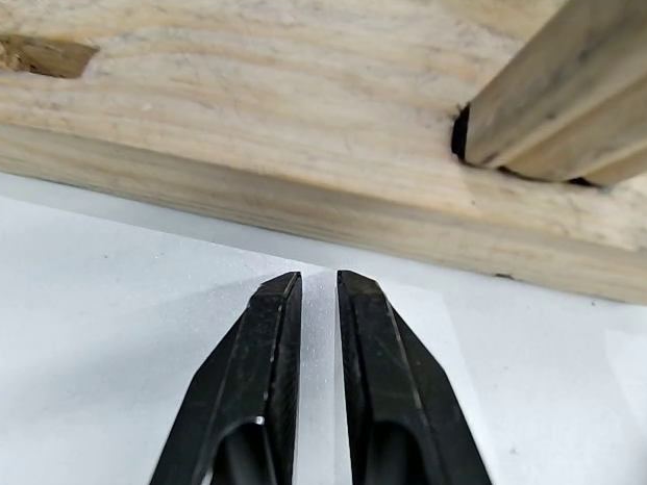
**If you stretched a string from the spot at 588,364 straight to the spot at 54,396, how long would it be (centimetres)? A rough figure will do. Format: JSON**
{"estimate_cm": 17}

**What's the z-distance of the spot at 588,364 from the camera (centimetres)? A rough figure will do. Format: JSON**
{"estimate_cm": 10}

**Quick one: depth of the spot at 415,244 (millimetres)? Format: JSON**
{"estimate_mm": 98}

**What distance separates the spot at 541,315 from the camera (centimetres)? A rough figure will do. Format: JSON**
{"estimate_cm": 11}

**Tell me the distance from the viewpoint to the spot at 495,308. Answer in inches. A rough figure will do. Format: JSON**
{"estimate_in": 4}

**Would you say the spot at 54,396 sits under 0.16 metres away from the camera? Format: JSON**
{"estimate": true}

